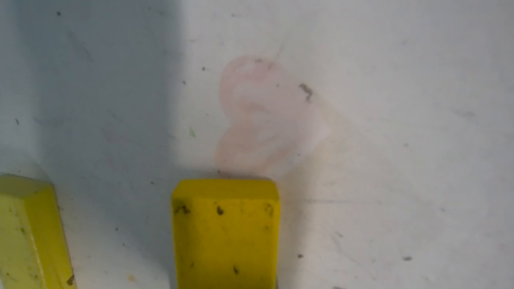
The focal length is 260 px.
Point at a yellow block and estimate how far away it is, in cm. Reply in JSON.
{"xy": [15, 202], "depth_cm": 9.9}
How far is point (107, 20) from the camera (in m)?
0.080
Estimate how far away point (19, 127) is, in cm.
10.5
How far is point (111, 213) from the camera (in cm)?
10.6
